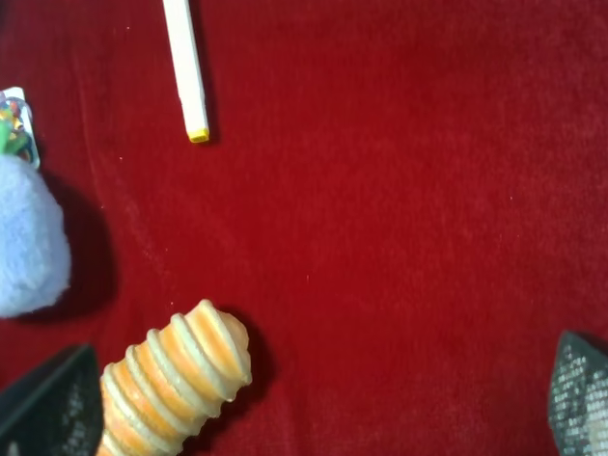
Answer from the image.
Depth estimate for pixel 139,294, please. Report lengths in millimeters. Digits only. 377
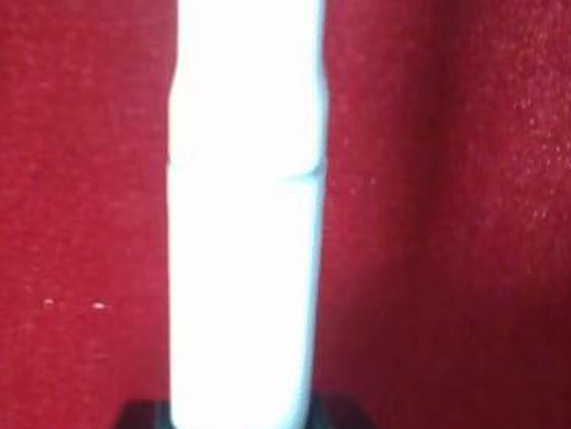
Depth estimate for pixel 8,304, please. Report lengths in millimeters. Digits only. 179
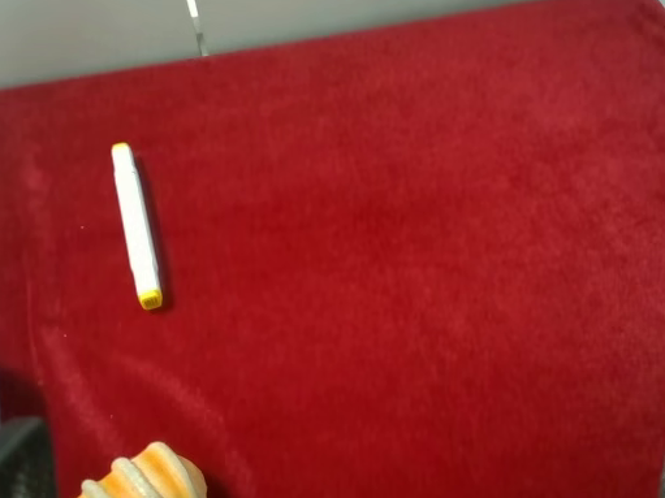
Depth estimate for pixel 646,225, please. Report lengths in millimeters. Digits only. 505
